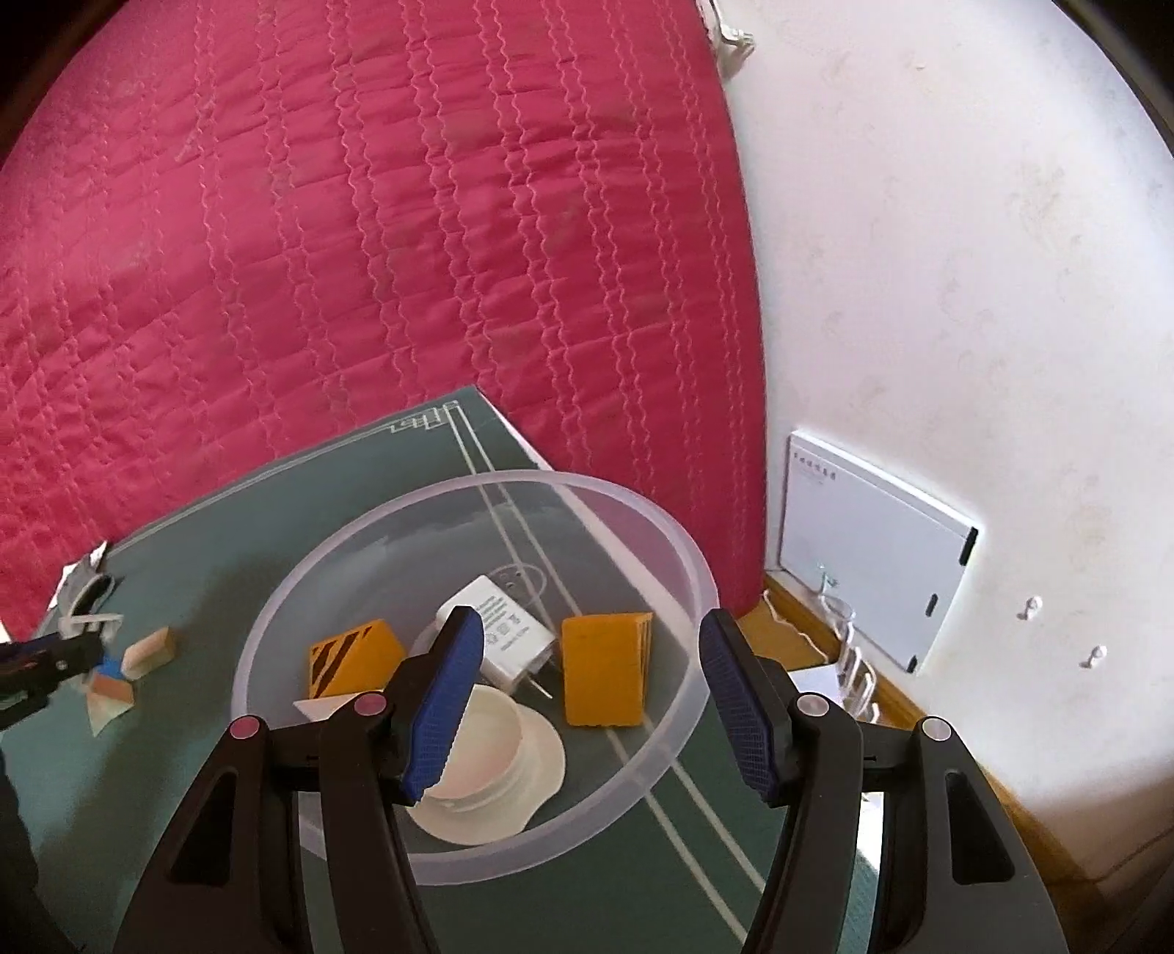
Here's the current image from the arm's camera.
Is the breadth of the orange block near (605, 650) smaller than 7 centimeters? Answer yes or no.
Answer: Yes.
